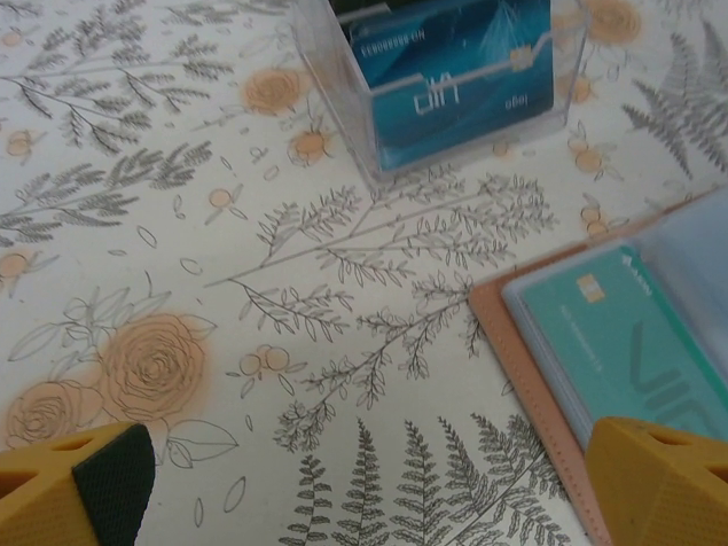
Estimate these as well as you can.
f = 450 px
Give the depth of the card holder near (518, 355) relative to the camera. It's 17.8 cm away.
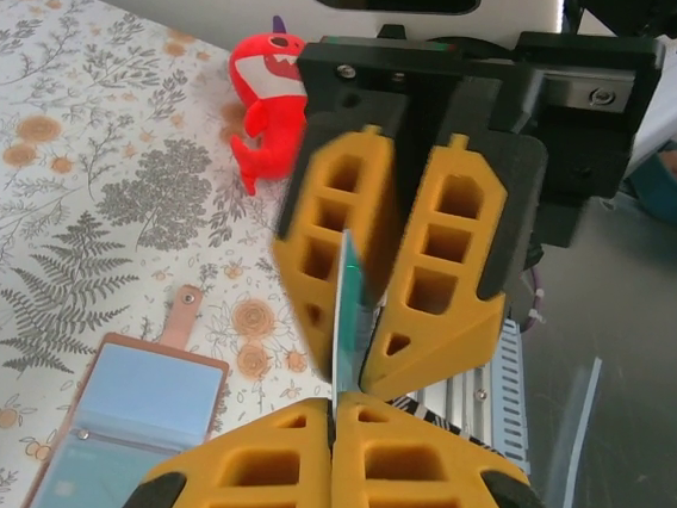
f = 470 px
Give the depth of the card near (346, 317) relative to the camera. It's 11.0 cm away.
